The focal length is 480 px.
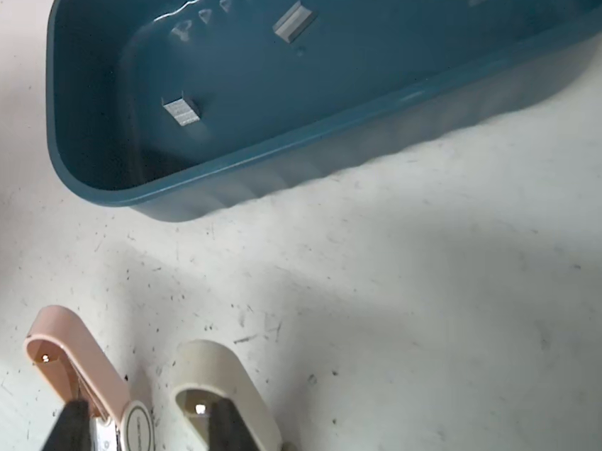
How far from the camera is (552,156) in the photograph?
225 millimetres

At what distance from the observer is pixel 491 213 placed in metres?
0.223

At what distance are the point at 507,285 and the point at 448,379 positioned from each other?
0.039 meters

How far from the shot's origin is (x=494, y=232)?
221mm

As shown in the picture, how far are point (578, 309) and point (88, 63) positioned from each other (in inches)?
9.56

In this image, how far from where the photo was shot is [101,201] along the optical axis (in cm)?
18.7

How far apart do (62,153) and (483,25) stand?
0.200m

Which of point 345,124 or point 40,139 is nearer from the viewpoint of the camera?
point 345,124

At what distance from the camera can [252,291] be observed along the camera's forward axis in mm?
234

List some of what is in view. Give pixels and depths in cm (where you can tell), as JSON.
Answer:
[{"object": "cream stapler", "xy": [221, 377], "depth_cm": 15.7}, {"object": "pink stapler", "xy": [69, 356], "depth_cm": 17.8}, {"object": "blue tray", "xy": [338, 161]}]

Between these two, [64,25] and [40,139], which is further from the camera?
[40,139]

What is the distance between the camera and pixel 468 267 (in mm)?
219

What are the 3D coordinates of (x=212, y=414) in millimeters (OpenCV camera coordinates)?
(-17, 32, 93)

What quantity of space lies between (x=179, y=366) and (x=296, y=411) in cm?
7.1

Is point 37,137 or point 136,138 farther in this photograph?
point 37,137

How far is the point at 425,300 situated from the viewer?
0.717 feet

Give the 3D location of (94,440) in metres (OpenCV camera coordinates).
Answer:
(-0.091, 0.090, 0.209)

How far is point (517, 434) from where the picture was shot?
0.202 m
